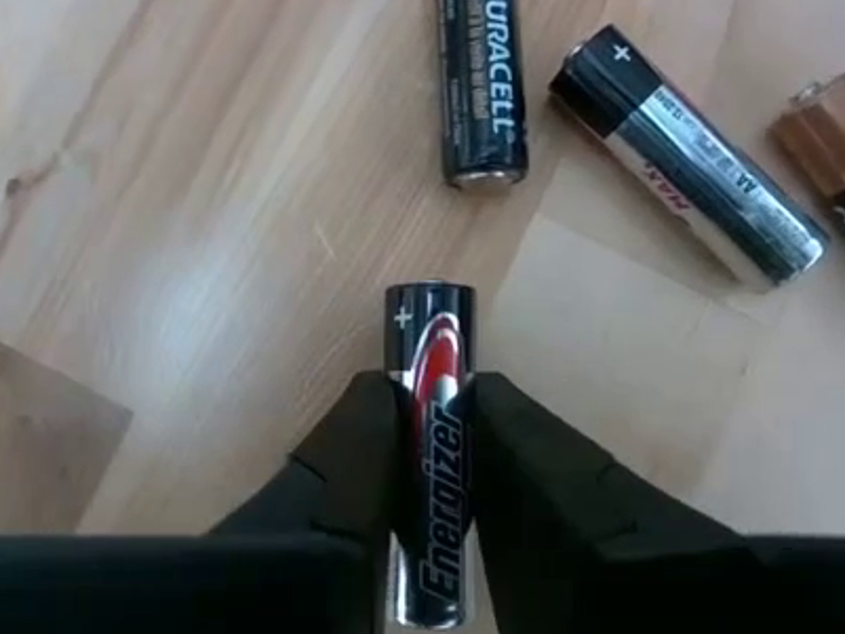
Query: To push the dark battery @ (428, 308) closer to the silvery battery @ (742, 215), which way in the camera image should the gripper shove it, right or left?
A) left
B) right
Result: B
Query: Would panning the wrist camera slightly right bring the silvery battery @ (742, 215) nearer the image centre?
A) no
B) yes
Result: B
